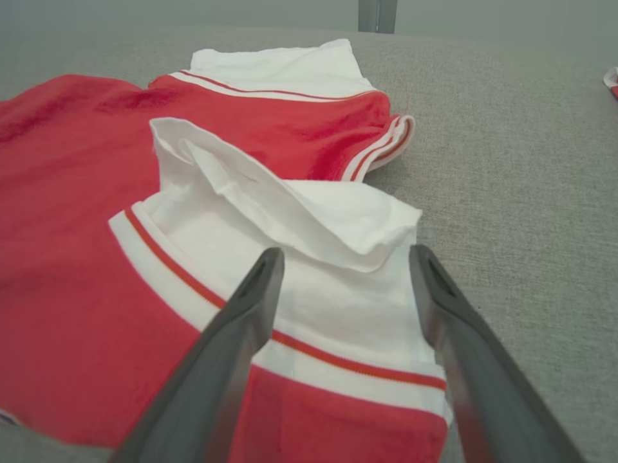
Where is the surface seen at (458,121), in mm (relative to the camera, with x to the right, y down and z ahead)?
(102, -75, 206)

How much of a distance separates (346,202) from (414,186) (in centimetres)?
6.5

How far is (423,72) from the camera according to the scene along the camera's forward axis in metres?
0.257

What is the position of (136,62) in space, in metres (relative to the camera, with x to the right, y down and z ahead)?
(-0.163, -0.160, 0.306)

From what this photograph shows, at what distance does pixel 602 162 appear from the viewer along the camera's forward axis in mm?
174

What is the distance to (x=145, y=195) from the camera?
179 millimetres

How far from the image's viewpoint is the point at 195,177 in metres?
0.146

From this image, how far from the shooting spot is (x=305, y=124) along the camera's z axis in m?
0.199

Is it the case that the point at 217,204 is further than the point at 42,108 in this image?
No

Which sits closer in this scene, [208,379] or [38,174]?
[208,379]

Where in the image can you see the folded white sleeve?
[320, 226]

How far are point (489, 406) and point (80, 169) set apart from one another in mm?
235

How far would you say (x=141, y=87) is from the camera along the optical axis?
0.264 meters

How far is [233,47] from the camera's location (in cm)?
31.9

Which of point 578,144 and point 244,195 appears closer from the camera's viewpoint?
point 244,195

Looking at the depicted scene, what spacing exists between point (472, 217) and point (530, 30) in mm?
635

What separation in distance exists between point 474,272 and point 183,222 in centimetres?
13.3

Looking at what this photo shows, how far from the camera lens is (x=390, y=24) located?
2.024ft
